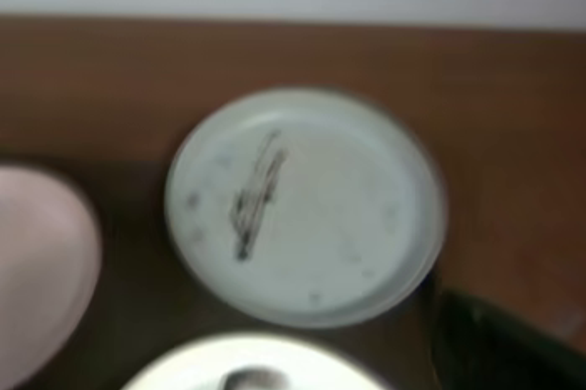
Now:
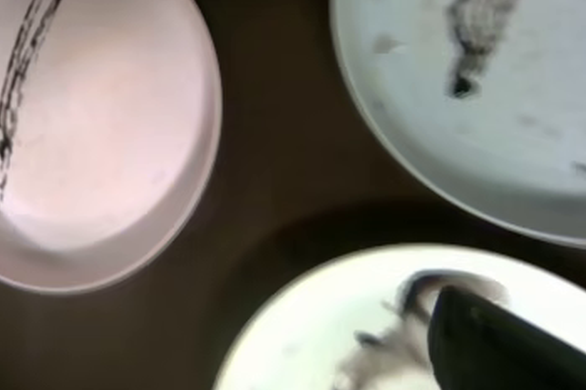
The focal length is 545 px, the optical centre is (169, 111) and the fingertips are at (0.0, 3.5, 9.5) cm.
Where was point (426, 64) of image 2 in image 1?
[222, 245]
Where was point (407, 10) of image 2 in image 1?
[209, 217]
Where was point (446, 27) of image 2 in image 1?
[230, 225]
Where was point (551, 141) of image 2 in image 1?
[295, 282]
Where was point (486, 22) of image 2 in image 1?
[250, 222]
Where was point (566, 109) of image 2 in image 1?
[298, 264]
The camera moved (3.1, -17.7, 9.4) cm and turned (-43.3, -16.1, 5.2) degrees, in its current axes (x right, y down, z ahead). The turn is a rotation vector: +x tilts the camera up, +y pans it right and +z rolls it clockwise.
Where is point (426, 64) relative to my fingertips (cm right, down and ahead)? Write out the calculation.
Match in image 1: (222, 245)
Lens distortion: small
With the camera's turn undone = (222, 245) rotated by (43.3, 16.1, -5.2) degrees = (404, -223)
Parallax in y = -223 - 64 = -287 px
Pixels from centre = -223 - 111 = -334 px
Depth = (focal length * move down - pixels from centre * move ahead) / parallax = (545 * (-17.7) - (-334) * 9.4) / (-287) = (-9646.5 - (-3139.6)) / (-287) = -6506.9 / (-287) = 22.7 cm
Right of the camera = (x - centre x) * depth / focal length = (426 - 169) * 22.7 / 545 = 10.7 cm
Down from the camera = (y - centre y) * depth / focal length = (64 - 111) * 22.7 / 545 = -2.0 cm
Offset = (right, down, depth) - fingertips = (10.7, -2.0, 22.7) - (0.0, 3.5, 9.5) = (10.7, -5.5, 13.2) cm
If I closed now, would that point be between the fingertips? no
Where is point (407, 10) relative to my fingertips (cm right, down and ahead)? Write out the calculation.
Match in image 1: (209, 217)
Lens distortion: small
With the camera's turn undone = (209, 217) rotated by (43.3, 16.1, -5.2) degrees = (390, -260)
Parallax in y = -260 - 10 = -270 px
Pixels from centre = -260 - 111 = -371 px
Depth = (focal length * move down - pixels from centre * move ahead) / parallax = (545 * (-17.7) - (-371) * 9.4) / (-270) = (-9646.5 - (-3487.4)) / (-270) = -6159.1 / (-270) = 22.8 cm
Right of the camera = (x - centre x) * depth / focal length = (407 - 169) * 22.8 / 545 = 10.0 cm
Down from the camera = (y - centre y) * depth / focal length = (10 - 111) * 22.8 / 545 = -4.2 cm
Offset = (right, down, depth) - fingertips = (10.0, -4.2, 22.8) - (0.0, 3.5, 9.5) = (10.0, -7.7, 13.3) cm
If I closed now, would that point be between the fingertips? no
